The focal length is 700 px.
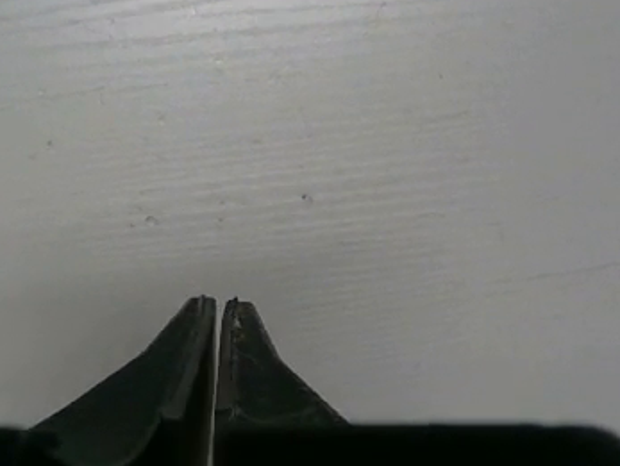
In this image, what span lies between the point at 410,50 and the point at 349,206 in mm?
56

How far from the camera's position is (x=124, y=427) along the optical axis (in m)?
0.078

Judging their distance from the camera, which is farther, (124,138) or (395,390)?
(395,390)

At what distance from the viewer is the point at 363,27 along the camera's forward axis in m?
0.237

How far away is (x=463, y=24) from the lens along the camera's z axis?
24.1 cm

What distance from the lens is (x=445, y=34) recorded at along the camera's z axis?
0.241 m

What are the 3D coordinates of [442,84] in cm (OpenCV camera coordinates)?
(4.4, -5.0, 24.3)

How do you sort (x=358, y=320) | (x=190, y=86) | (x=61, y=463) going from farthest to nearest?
(x=358, y=320) → (x=190, y=86) → (x=61, y=463)

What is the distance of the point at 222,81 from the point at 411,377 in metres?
0.126

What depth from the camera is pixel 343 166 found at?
24.4cm

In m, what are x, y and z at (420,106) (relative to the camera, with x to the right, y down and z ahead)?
(0.037, -0.043, 0.244)

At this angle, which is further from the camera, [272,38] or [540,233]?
[540,233]

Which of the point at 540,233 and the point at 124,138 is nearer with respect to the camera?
the point at 124,138

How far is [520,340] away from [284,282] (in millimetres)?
89

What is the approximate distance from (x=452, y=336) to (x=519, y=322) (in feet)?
0.081

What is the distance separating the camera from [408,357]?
0.259 meters

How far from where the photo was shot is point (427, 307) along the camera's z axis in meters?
0.257

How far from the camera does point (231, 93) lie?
0.235m

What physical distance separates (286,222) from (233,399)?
157mm

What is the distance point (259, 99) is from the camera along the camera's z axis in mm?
236

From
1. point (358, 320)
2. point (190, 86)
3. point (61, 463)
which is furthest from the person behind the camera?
point (358, 320)

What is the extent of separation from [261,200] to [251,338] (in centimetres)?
12.9

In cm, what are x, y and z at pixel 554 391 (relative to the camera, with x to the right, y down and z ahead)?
(9.0, 5.9, 26.8)
